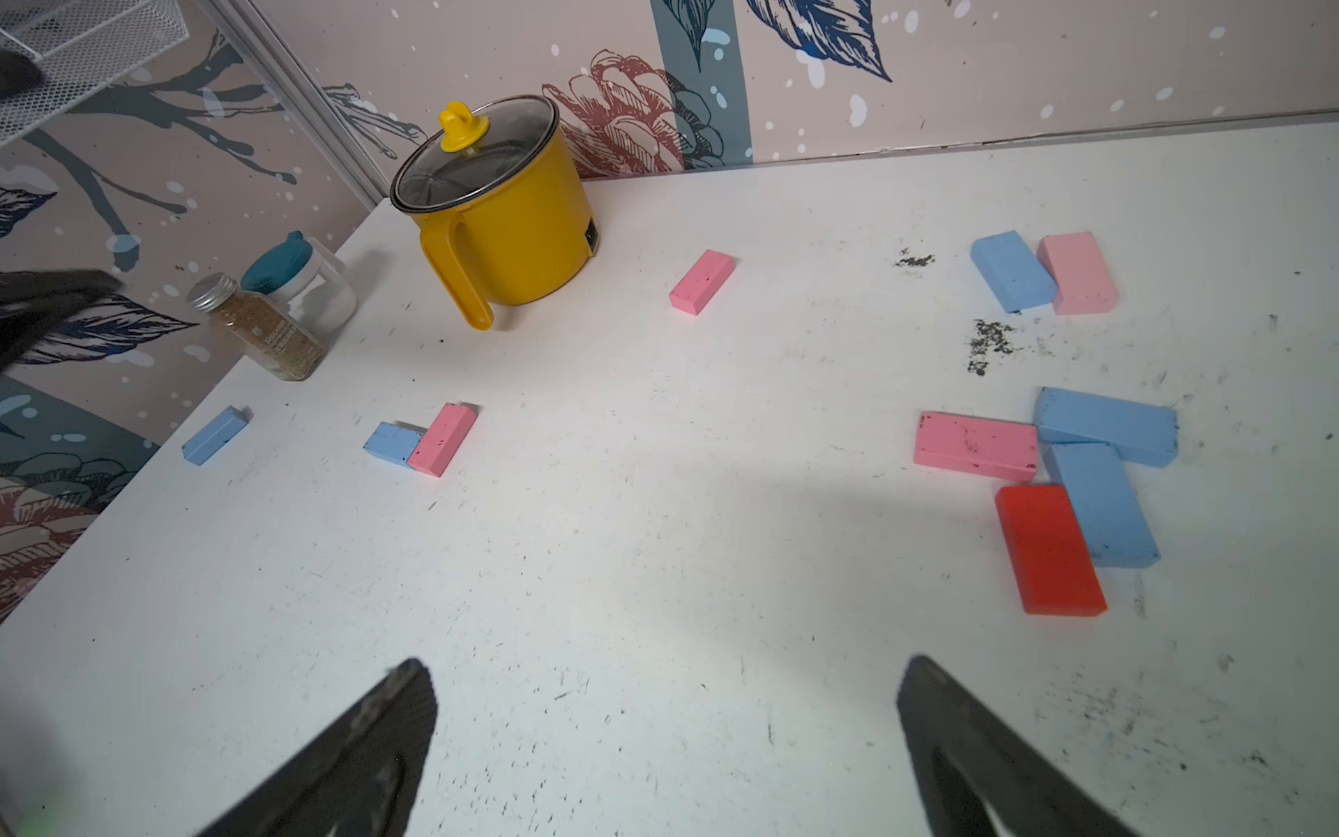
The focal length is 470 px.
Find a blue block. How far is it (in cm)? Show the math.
Location: (1085, 469)
Endpoints: (1077, 517), (1132, 490)
Size in the image = √((1132 − 1077)² + (517 − 490)²) = 61 px
Actual size ≈ 3.1 cm
Distance = focal length × actual size / size in the image = 470 × 3.1 / 61 = 23.9 cm
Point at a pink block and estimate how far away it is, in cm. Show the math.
Location: (959, 443)
Endpoints: (974, 473), (981, 418)
Size in the image = √((981 − 974)² + (473 − 418)²) = 55 px
Actual size ≈ 3.2 cm
Distance = focal length × actual size / size in the image = 470 × 3.2 / 55 = 27.3 cm
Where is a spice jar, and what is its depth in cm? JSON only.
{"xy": [286, 350], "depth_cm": 51.1}
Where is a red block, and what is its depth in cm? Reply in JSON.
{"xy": [1043, 536], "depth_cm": 24.4}
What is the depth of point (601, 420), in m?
0.384
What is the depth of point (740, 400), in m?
0.358
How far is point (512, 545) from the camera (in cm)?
34.4
